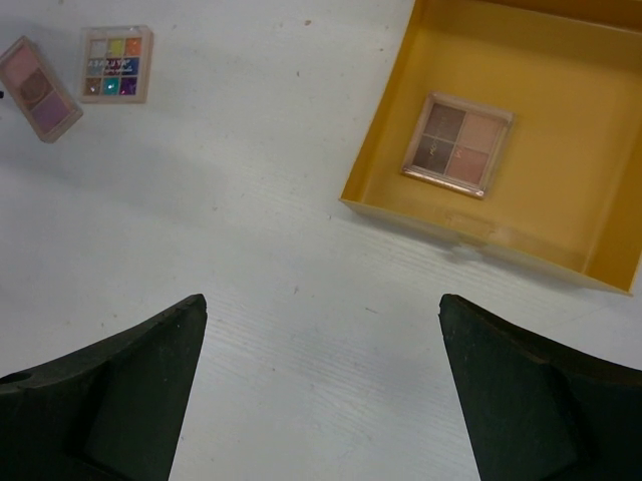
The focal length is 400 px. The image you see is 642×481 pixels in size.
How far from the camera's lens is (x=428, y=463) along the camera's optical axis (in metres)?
0.293

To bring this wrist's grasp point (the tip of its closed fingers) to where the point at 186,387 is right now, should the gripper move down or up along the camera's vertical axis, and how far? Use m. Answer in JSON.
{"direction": "down", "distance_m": 0.024}

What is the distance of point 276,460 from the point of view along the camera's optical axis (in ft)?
1.030

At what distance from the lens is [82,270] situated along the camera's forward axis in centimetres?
36.2

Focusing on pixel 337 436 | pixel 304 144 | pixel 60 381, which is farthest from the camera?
pixel 304 144

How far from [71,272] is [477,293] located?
35.8 cm

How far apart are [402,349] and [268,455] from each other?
139mm

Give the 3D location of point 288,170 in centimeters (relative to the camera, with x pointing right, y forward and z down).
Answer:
(-3.2, 33.3, -6.1)

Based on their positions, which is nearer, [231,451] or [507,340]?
[507,340]

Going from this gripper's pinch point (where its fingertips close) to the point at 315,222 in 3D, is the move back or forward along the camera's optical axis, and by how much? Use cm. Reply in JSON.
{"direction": "forward", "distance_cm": 17.6}

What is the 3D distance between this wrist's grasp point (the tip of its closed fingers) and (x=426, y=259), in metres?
0.177

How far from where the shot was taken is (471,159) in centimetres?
29.9

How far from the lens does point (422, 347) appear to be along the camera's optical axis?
11.84 inches

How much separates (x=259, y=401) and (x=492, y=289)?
20.4cm

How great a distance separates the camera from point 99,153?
36.9 cm

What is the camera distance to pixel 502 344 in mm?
98

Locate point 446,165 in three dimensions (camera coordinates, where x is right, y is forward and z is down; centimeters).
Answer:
(9.3, 30.2, -5.9)

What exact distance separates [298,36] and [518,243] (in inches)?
9.87

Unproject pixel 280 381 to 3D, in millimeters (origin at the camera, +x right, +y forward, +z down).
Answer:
(-37, 319, 112)

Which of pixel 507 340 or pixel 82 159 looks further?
pixel 82 159

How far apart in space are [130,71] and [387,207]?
0.890 feet

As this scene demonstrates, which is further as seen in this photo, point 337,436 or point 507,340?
point 337,436

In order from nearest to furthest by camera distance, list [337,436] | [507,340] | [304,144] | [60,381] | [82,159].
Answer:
1. [60,381]
2. [507,340]
3. [337,436]
4. [304,144]
5. [82,159]

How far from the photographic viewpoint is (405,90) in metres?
0.318

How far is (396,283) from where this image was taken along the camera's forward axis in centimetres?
30.8

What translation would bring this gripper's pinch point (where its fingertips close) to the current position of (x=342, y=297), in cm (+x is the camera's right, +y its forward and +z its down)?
(1.5, 16.7, 2.0)

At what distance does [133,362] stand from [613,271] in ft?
0.922
